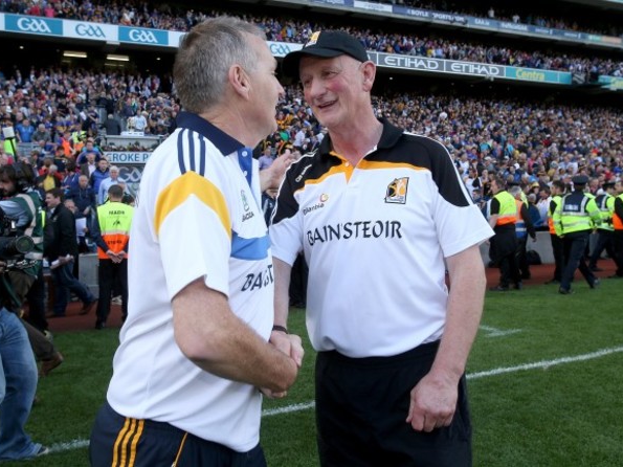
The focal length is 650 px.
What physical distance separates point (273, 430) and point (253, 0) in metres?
32.3

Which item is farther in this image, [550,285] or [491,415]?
[550,285]

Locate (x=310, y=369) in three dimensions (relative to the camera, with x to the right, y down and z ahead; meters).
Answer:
(-0.01, 1.37, 6.53)

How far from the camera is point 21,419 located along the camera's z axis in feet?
14.4

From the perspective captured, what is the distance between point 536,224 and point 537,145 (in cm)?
1864

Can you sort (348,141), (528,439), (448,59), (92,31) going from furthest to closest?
(448,59) → (92,31) → (528,439) → (348,141)

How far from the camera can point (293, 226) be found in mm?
2523

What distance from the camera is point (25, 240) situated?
3557mm

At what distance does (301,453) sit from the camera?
4480mm

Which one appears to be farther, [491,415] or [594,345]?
[594,345]

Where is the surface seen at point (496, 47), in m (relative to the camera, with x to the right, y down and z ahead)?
(12.43, -12.47, 43.50)

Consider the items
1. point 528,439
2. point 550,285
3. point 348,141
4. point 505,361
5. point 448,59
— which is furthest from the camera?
point 448,59

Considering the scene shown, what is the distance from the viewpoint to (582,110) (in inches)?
1700

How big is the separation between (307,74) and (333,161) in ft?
1.13

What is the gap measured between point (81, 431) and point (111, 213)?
4.60m

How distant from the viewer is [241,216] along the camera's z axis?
165 centimetres

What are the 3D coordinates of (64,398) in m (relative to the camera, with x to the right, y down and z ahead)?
(-2.19, 1.46, 5.74)

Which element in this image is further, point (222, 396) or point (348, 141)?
point (348, 141)

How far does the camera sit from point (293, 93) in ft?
95.5

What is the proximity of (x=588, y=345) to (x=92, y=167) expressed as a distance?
37.2 ft

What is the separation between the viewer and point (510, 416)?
5113 millimetres

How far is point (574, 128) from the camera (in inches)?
1480

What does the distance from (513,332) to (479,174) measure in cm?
1628
